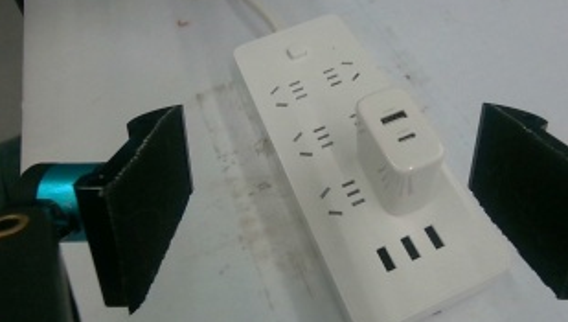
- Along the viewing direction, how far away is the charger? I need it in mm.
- around 181mm
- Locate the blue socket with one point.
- I can't spot any blue socket.
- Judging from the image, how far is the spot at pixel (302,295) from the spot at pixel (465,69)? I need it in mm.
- around 204mm
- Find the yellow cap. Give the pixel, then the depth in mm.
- I can't tell, because I don't see any yellow cap.
